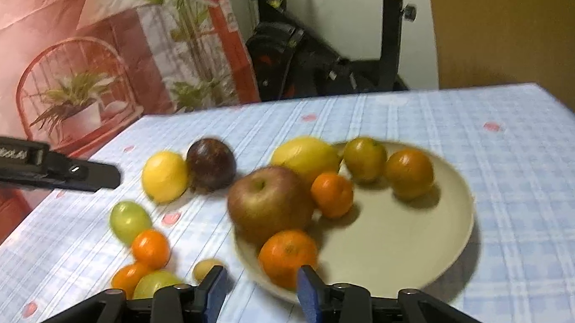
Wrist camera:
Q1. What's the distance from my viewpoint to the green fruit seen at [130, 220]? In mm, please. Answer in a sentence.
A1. The estimated depth of the green fruit seen at [130, 220] from the camera is 294 millimetres.

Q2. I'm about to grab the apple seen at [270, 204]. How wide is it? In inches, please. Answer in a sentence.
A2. A grasp on the apple seen at [270, 204] requires a jaw opening of about 2.5 inches.

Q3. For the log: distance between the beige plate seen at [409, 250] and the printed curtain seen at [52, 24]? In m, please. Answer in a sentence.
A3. The segment joining the beige plate seen at [409, 250] and the printed curtain seen at [52, 24] has a length of 1.066 metres.

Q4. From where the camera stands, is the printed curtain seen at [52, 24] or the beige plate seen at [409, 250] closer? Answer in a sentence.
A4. Comparing the printed curtain seen at [52, 24] with the beige plate seen at [409, 250], the nearer to the camera is the beige plate.

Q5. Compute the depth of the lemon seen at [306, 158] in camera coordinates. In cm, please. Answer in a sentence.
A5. The lemon seen at [306, 158] sits 26.6 centimetres from the camera.

